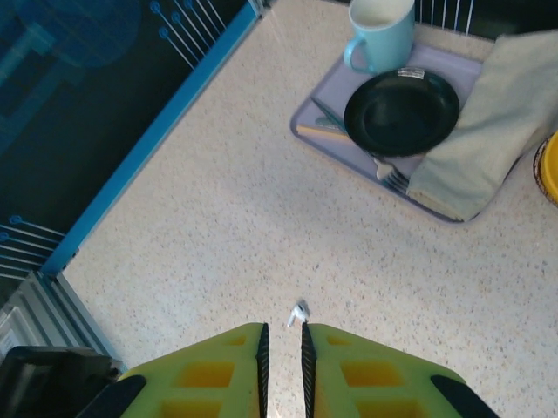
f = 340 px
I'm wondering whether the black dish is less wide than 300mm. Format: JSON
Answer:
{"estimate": true}
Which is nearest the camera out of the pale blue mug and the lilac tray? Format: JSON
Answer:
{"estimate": "pale blue mug"}
